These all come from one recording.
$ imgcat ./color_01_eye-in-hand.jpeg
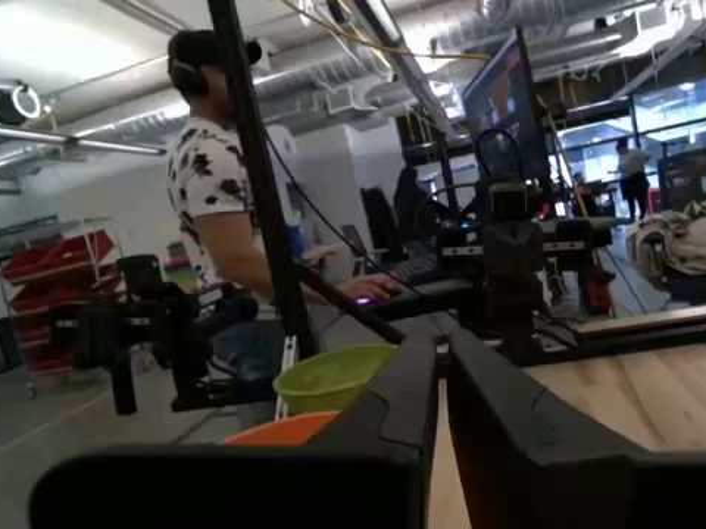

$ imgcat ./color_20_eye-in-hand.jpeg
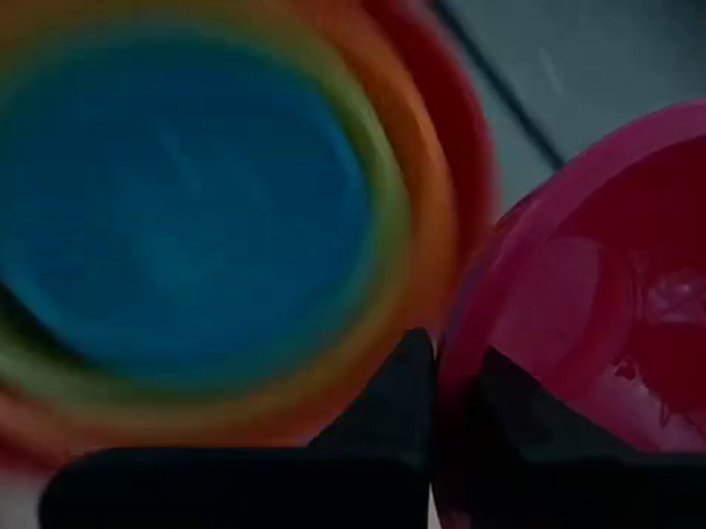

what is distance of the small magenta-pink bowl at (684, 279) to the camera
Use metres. 0.120
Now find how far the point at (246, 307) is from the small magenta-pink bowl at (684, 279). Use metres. 0.147
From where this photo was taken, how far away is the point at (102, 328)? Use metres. 0.178
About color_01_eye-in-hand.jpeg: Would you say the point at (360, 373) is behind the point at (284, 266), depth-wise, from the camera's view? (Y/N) N
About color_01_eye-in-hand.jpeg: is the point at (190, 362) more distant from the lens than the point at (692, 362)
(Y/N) Y
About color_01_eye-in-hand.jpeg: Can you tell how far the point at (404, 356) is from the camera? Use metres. 0.090
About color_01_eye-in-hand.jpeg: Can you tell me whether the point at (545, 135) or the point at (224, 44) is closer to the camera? point at (224, 44)
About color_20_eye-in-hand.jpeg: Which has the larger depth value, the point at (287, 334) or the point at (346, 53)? point at (346, 53)
